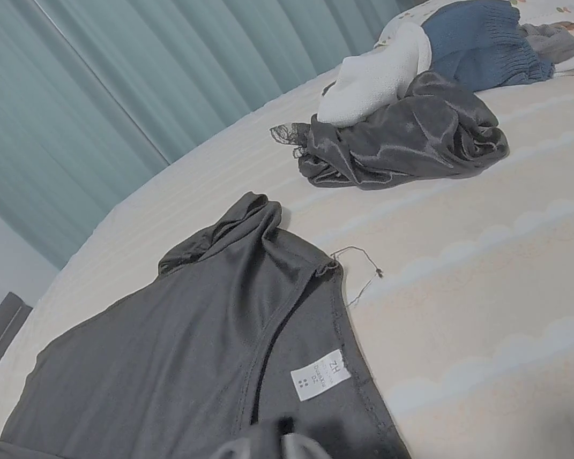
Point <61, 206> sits 177.5 cm from the camera.
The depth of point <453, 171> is 22.6 cm.
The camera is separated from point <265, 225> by 27.8 cm.
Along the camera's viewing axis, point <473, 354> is 11.6 cm out.
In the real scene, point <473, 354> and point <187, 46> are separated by 168.3 cm, point to point.
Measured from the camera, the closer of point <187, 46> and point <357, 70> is point <357, 70>.
